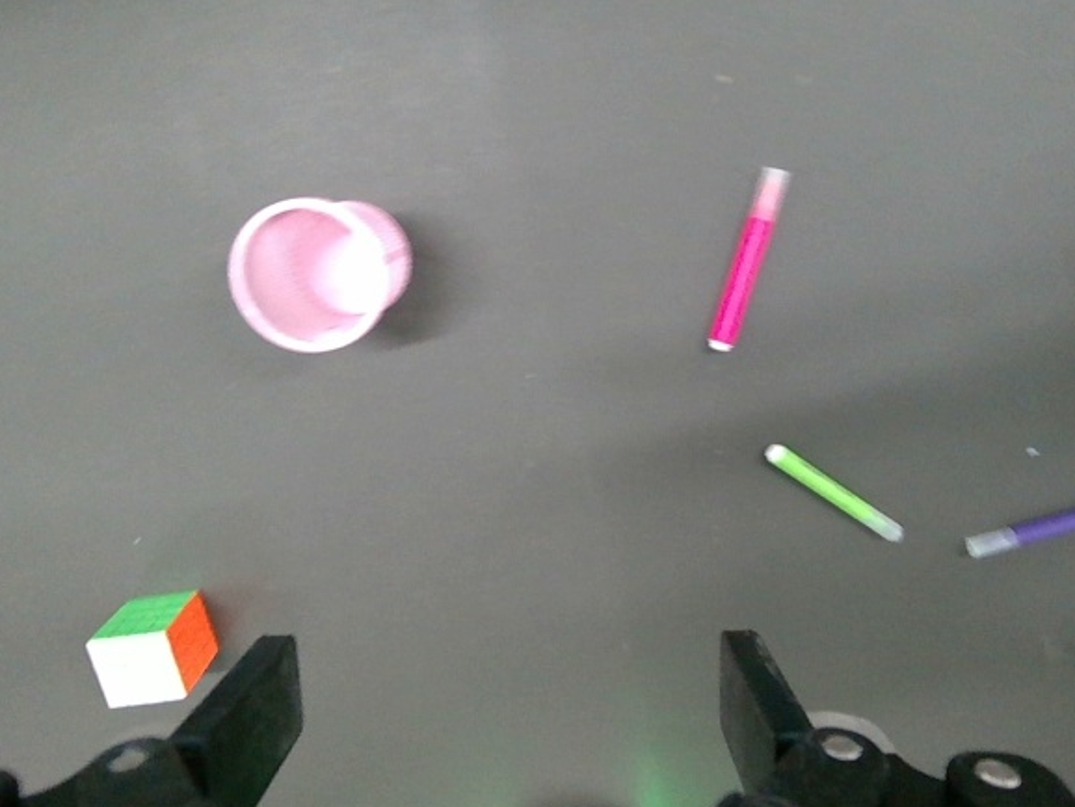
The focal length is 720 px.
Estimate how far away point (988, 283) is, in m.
0.533
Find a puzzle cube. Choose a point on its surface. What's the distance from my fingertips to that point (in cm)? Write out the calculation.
Where the fingertips would meet: pixel (513, 680), depth ~ 16.4 cm
Puzzle cube: pixel (153, 646), depth ~ 53.7 cm
Forward = object depth - fingertip depth = 53.7 - 16.4 = 37.3 cm
Right of the fingertips ~ -29.4 cm
Down from the fingertips ~ 11.7 cm
Distance = sqrt(forward**2 + right**2 + down**2) = sqrt(37.3**2 + (-29.4)**2 + 11.7**2) = 48.9 cm
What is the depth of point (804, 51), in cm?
48.3
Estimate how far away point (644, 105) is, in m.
0.490
